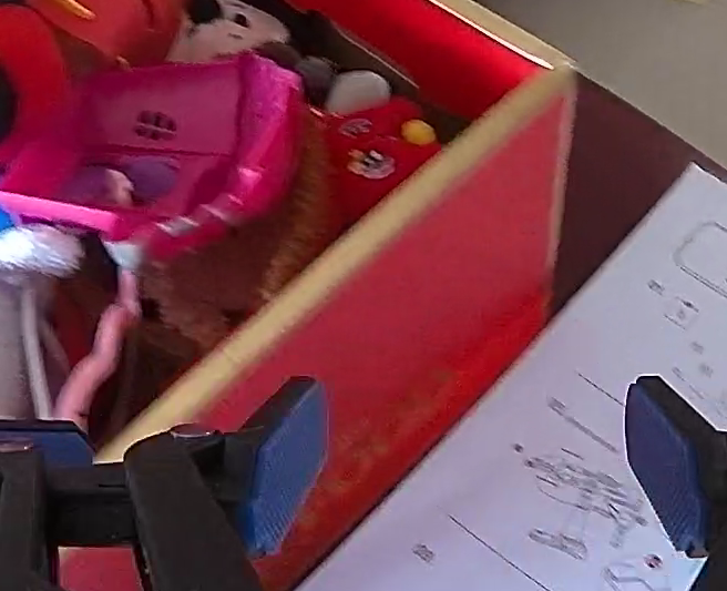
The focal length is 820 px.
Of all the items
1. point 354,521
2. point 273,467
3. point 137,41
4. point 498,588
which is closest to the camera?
point 273,467

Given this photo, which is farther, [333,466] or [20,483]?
[333,466]

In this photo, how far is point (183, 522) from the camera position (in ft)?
0.28

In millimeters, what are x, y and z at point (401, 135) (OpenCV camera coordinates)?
(16, -69, 353)

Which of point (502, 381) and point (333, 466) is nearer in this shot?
point (333, 466)

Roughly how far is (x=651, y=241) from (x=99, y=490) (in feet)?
1.52

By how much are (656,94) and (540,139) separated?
3.423 ft

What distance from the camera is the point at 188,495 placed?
90mm

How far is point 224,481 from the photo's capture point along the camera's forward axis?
0.10 metres

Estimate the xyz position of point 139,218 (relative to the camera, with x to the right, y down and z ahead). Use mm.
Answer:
(-75, -24, 270)

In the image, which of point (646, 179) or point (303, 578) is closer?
point (303, 578)

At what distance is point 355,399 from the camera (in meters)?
0.37

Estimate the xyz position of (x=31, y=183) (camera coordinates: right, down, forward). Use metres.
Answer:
(-0.131, -0.040, 0.304)

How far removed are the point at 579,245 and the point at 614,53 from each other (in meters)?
0.93

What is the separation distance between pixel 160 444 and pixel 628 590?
1.143 feet

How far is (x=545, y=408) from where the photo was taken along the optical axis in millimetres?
454

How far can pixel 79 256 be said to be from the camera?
0.965ft

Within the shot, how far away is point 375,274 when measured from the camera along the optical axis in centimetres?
30.7

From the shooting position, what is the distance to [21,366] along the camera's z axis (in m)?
0.29

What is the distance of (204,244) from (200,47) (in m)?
0.16

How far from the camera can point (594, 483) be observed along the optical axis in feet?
1.39

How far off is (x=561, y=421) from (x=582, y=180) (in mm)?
212

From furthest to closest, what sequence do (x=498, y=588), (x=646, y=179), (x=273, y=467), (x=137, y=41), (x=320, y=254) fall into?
(x=646, y=179), (x=498, y=588), (x=137, y=41), (x=320, y=254), (x=273, y=467)
